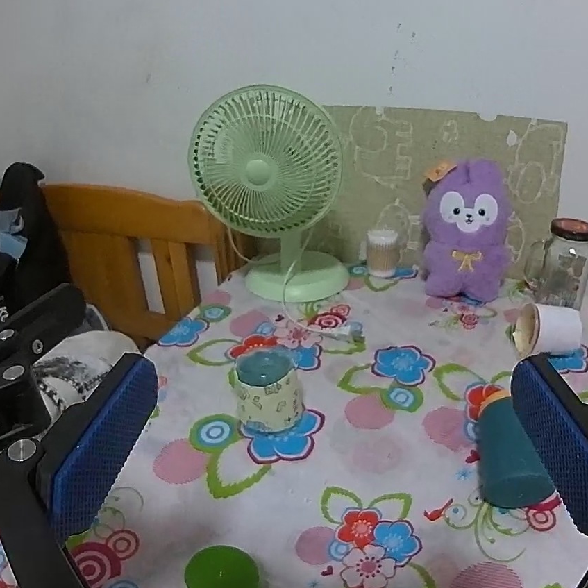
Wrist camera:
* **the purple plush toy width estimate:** 12.5 centimeters
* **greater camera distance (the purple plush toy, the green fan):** the purple plush toy
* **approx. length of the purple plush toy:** 21.6 centimeters
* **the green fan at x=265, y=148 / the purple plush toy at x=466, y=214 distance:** 31.5 centimeters
